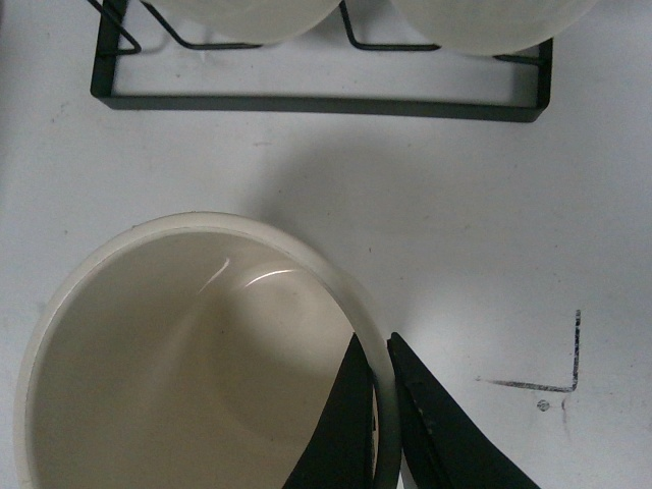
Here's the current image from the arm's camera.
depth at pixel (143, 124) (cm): 22
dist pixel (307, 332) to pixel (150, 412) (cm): 6
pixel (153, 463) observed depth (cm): 13
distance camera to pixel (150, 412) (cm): 13
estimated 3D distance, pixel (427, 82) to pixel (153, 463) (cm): 19
